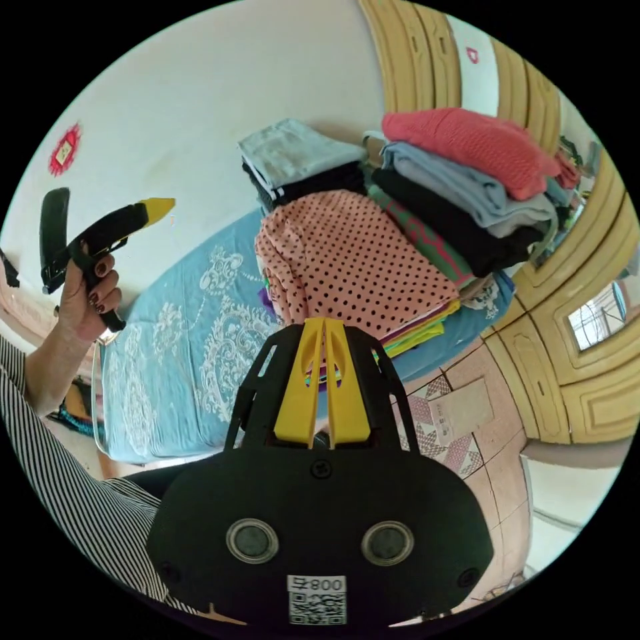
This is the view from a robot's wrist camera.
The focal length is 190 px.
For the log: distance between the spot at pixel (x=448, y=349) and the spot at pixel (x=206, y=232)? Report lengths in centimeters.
155.3 cm
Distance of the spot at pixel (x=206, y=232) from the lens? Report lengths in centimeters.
108.2 cm
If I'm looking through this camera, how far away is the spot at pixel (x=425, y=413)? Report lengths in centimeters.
105.8 cm
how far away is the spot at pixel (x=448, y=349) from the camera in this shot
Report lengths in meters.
0.549 m
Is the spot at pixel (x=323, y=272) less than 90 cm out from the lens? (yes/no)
yes
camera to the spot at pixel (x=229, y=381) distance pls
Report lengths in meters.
0.677 m
